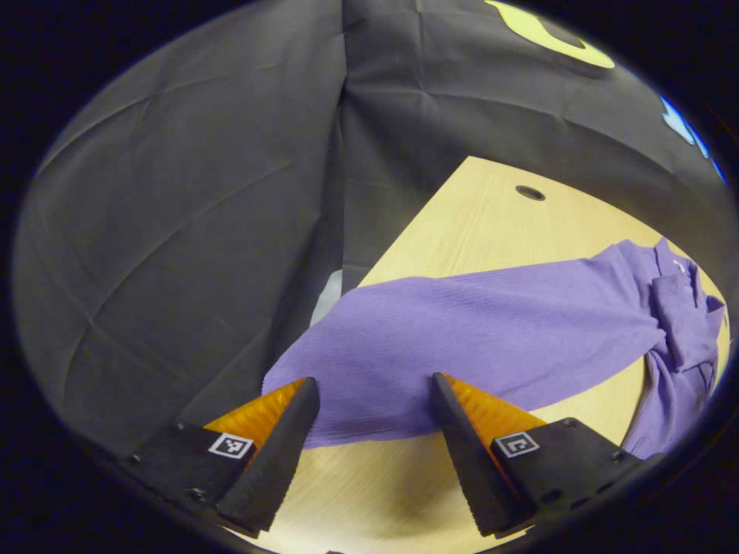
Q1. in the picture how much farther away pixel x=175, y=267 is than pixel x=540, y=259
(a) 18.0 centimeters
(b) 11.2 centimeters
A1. (a)

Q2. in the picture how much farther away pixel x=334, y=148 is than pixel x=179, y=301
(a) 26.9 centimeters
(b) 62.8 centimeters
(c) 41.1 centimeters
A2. (a)

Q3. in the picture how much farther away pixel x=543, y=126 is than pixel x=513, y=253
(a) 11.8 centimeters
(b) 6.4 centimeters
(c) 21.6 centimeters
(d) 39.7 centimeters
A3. (a)

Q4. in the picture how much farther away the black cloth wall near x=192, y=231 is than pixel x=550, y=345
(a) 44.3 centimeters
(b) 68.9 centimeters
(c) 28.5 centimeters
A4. (c)

